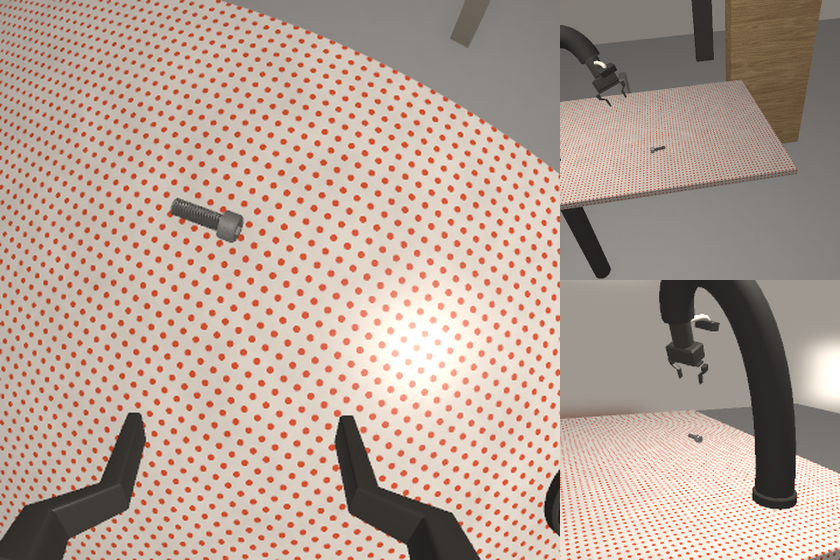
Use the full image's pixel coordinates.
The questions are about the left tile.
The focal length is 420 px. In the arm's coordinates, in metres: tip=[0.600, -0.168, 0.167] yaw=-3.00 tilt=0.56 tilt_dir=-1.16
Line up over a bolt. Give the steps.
Bolt: pixel (210, 219)
Going straight down, the gripper lands at: (284, 365)
Error right in the picture ~ -0.061 m
Error up in the picture ~ 0.120 m
Picture right, in the arm's axes = (cos(yaw), sin(yaw)) = (cos(-3.00), sin(-3.00)) = (-0.990, -0.141)
Picture up, in the arm's axes = (-sin(yaw), cos(yaw)) = (0.141, -0.990)
Move = error right * picture right + error up * picture up = -0.061 * (-0.990, -0.141) + 0.120 * (0.141, -0.990) = (0.077, -0.110) m
Target = tip + move = (0.600, -0.168) + (0.077, -0.110) = (0.677, -0.278) m
Length of the move = sqrt(0.077**2 + (-0.110)**2) = 0.134 m
Lined up to begin with (within 0.02 m)? 0.134 >= 0.02, so no
